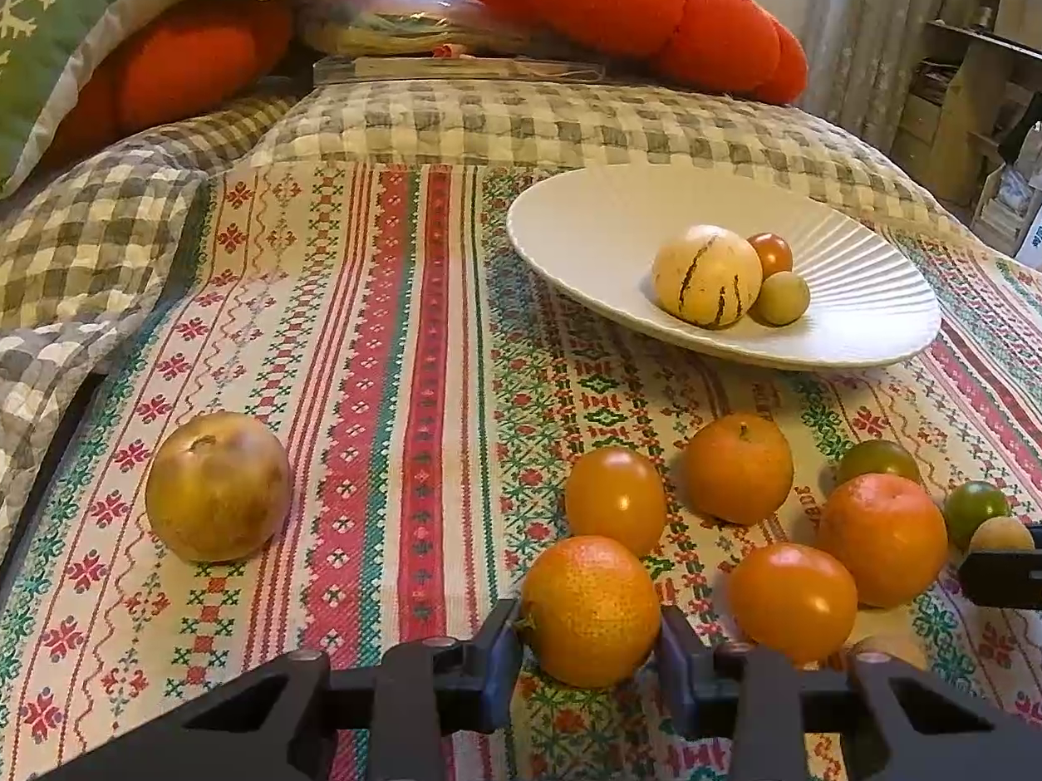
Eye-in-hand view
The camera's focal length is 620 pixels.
For a loop over y counting down from height-1 in top-left-origin pixel coordinates, which is reached first, the brownish-yellow fruit at column 220, row 478 or the orange at column 589, row 597?
the orange
Is the claim 'the brownish-yellow fruit at column 220, row 478 is not on the right side of the photo' correct?
yes
To swap the places of the orange at column 589, row 597 and the brownish-yellow fruit at column 220, row 478, which way in the image must the orange at column 589, row 597 move, right or left?
left
